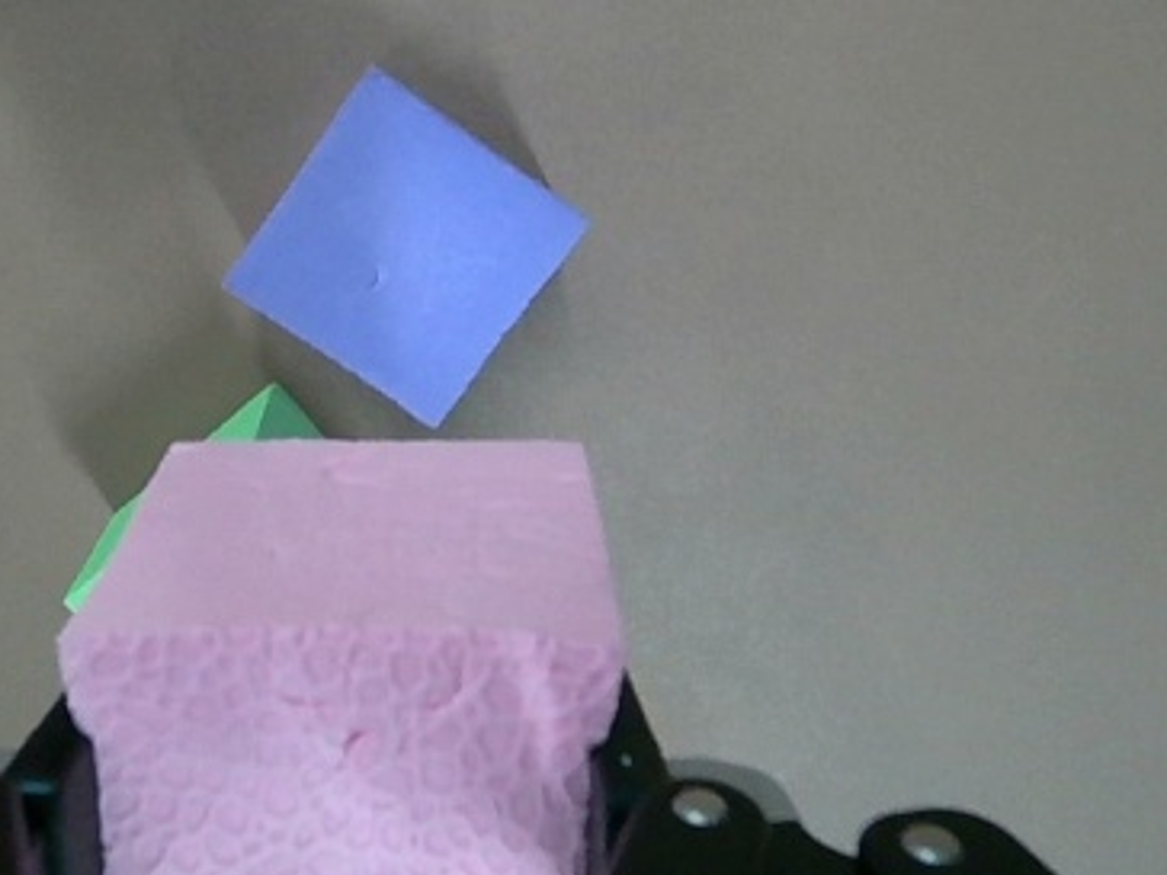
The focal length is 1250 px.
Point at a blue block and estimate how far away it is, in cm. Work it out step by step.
Location: (408, 241)
Edge pixels: (329, 358), (479, 146)
Span in the image = √((479 − 329)² + (358 − 146)²) = 260 px
Real span ≈ 5.9 cm
Depth = focal length × real span / span in the image = 1250 × 5.9 / 260 = 28.4 cm
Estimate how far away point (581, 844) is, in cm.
12.4
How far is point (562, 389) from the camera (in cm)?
34.8
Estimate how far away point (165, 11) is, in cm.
32.6
